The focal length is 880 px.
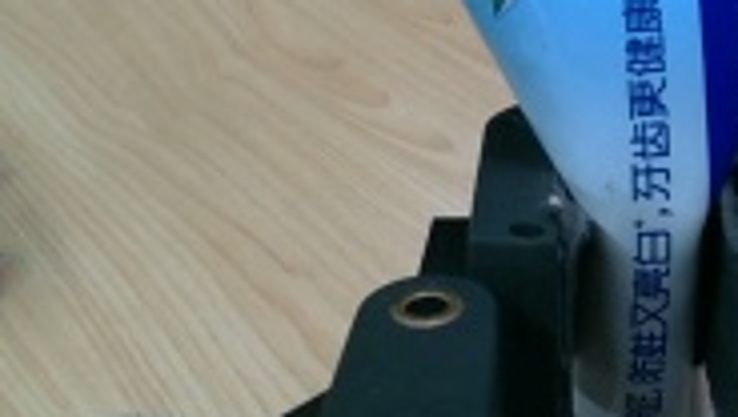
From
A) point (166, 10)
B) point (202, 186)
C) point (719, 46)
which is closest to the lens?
point (719, 46)

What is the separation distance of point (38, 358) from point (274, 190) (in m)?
0.121

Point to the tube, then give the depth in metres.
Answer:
(651, 26), 0.075 metres

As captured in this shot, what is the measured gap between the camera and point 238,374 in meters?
0.383

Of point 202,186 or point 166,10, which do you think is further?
point 166,10

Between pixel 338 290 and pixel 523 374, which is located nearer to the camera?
pixel 523 374

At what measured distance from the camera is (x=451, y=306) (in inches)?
2.95

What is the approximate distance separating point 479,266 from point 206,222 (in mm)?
368

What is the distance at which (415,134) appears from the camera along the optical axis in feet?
1.433

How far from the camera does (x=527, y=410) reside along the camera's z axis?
0.082 m

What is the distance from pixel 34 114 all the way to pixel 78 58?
0.142ft

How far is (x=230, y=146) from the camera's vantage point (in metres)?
0.463

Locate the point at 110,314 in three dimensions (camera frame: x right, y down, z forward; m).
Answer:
(-0.110, 0.046, 0.420)

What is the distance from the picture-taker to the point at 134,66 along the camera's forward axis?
51.9cm

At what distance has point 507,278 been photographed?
7.8 cm

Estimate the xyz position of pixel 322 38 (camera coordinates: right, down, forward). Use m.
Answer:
(-0.024, -0.095, 0.496)

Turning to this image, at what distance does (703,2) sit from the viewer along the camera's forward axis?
0.073m

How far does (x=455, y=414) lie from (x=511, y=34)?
0.037 metres
